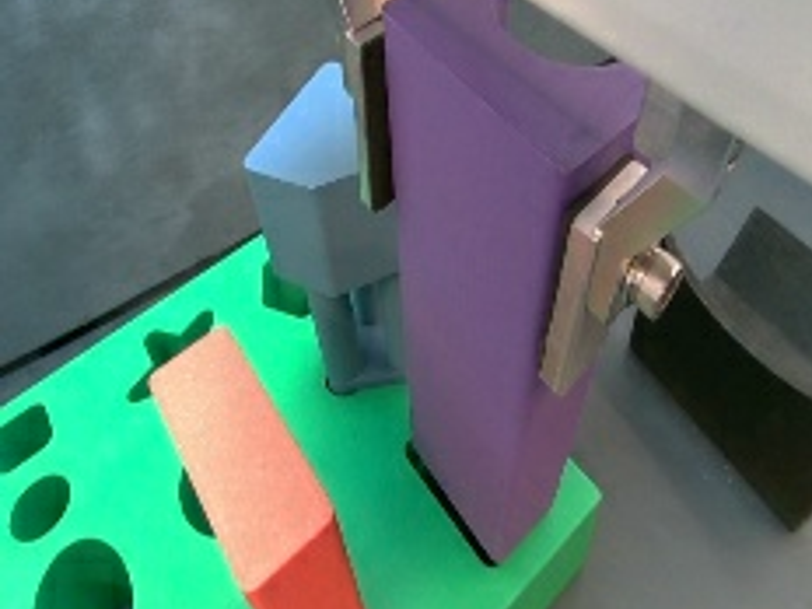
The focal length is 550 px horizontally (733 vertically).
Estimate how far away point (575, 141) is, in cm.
10.9
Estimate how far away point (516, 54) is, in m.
0.12
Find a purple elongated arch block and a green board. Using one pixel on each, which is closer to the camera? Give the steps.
Purple elongated arch block: at (495, 141), depth ≈ 11.7 cm
Green board: at (99, 519), depth ≈ 24.7 cm
Depths: 11.7 < 24.7
Closer: purple elongated arch block
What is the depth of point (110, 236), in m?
0.38
